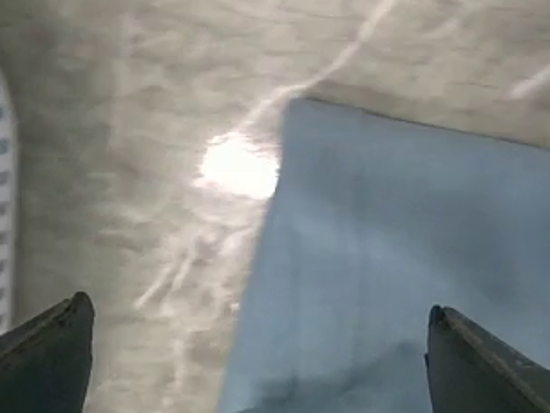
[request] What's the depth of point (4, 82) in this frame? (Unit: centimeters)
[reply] 25.2 cm
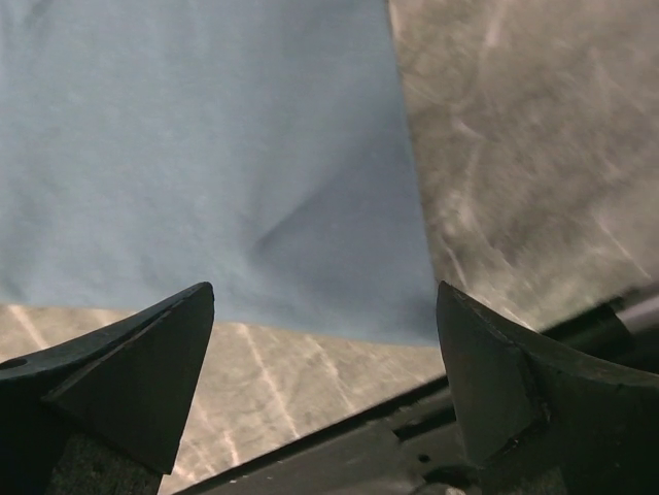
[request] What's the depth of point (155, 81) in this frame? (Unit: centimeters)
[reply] 14.8 cm
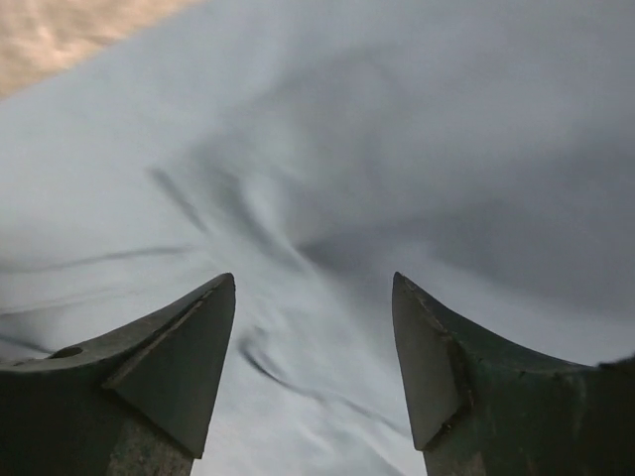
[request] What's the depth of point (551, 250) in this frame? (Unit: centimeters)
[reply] 16.0 cm
